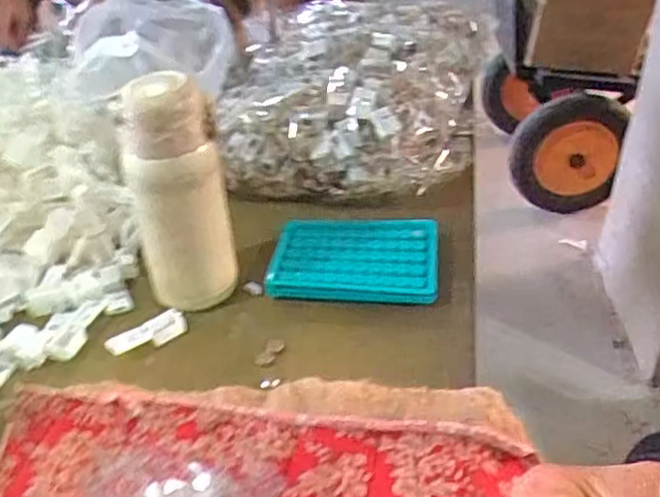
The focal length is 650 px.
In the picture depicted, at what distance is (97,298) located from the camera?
0.523 m

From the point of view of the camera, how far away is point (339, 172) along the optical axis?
59.8 centimetres

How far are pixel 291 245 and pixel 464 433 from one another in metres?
0.228

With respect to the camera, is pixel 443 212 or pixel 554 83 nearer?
pixel 443 212

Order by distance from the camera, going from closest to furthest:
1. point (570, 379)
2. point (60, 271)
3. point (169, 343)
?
point (169, 343)
point (60, 271)
point (570, 379)

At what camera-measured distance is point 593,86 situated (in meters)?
1.735

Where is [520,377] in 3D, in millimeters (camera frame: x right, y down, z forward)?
(378, 256, 1316)

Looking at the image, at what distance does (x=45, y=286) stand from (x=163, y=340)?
0.120 m

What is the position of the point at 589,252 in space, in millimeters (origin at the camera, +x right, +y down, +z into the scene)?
(653, 9, 1663)

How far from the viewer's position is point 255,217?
25.49 inches

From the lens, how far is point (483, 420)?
1.304ft

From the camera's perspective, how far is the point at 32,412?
0.417 metres

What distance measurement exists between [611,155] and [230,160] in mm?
1409

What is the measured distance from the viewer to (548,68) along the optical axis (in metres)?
1.710

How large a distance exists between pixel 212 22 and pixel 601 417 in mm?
1035

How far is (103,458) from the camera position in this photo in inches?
15.36

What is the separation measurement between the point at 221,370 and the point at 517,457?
208 mm

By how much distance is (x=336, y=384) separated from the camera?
0.419m

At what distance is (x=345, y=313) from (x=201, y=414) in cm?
13.9

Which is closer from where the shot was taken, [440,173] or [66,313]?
[66,313]

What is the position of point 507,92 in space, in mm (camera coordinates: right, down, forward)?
(501, -440, 1852)

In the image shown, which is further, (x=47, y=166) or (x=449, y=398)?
(x=47, y=166)

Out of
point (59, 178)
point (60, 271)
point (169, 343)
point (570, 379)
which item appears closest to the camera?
point (169, 343)
